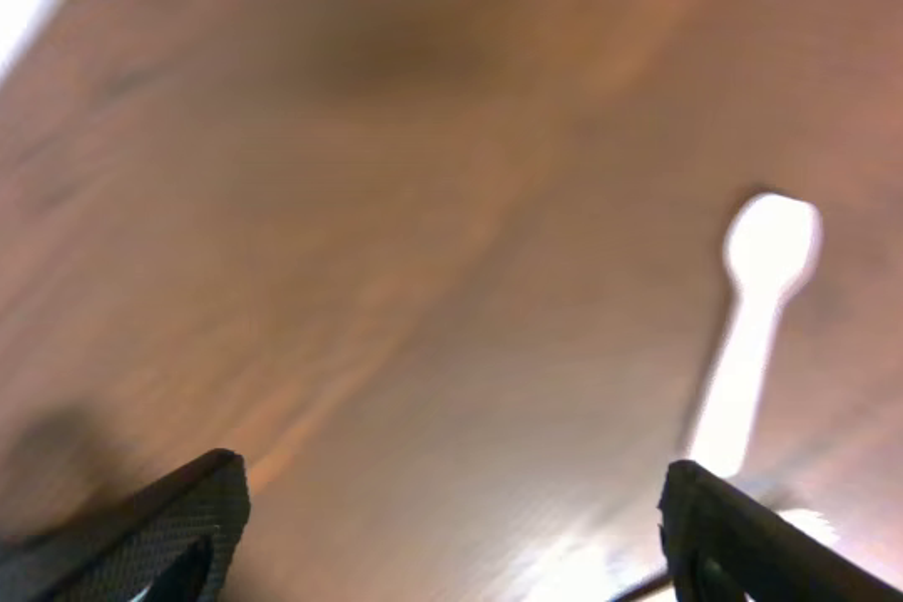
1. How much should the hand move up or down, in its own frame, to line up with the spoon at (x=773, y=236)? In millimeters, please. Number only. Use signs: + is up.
-22
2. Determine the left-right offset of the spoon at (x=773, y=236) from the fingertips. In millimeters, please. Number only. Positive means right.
179
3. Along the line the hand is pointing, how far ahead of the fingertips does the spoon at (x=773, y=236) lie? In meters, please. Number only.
0.218
